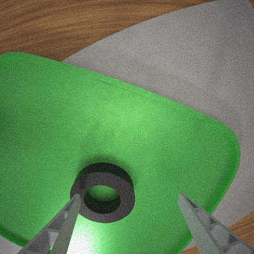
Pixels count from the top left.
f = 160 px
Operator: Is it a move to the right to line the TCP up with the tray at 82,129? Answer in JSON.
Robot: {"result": false}
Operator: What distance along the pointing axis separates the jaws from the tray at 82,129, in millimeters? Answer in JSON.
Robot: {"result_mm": 24}
